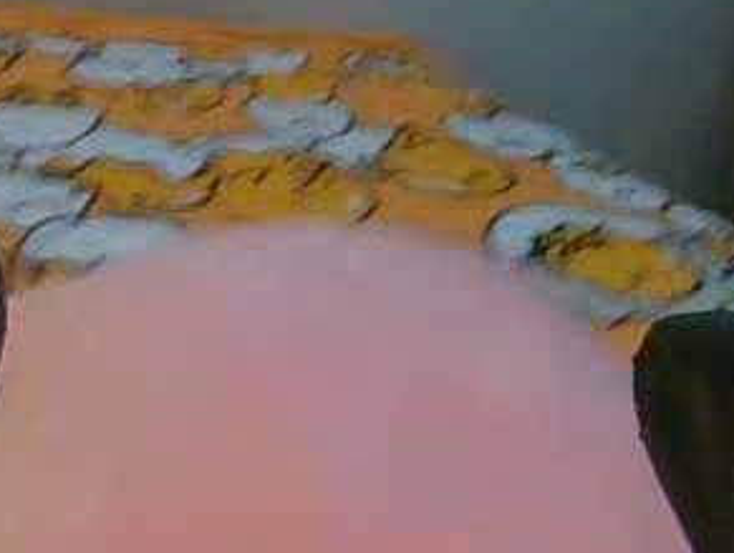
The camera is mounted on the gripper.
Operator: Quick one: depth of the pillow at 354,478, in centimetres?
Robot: 23.0 centimetres.
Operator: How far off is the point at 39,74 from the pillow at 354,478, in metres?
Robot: 0.855 metres.
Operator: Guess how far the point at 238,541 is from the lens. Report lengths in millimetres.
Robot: 213 millimetres.
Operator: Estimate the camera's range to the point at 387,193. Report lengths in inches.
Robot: 33.5 inches.
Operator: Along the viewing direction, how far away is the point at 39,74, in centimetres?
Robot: 98.5 centimetres.
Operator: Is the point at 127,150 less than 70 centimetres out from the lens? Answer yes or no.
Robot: No.
